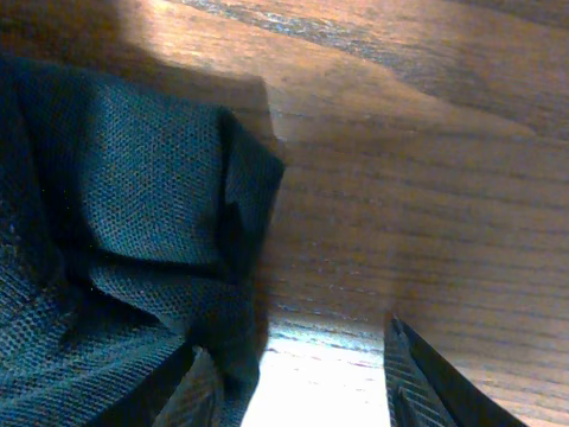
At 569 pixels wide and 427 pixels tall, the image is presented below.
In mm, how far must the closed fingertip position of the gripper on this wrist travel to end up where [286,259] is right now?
23

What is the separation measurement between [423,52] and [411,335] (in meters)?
0.064

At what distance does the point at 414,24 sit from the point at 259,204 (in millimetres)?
53

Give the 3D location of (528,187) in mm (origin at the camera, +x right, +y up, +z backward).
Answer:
(56, 6, -85)

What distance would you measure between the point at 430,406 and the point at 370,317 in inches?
1.29

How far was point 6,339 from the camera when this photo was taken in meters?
0.073

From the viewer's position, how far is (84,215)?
8.0 cm

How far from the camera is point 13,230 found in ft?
0.231

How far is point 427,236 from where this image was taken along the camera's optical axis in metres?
0.090

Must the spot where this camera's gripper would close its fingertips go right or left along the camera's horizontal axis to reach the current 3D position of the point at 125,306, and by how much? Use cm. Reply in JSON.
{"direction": "left", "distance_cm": 3.8}

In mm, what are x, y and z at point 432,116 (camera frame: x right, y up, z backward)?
(34, 22, -86)

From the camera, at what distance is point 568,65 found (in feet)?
0.261

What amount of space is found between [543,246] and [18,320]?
111mm

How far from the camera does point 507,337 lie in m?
0.092

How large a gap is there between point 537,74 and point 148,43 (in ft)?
0.292

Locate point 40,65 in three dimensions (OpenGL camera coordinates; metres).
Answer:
(-0.052, 0.032, -0.084)

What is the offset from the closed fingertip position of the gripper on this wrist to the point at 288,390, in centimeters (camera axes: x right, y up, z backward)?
(-0.3, -1.3, -0.8)

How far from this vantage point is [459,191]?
0.088 m

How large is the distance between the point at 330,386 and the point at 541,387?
0.053 meters

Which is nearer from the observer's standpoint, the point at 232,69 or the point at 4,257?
the point at 4,257

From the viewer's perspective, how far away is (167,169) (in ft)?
0.260

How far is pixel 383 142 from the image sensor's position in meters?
0.088

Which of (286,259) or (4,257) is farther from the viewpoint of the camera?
(286,259)
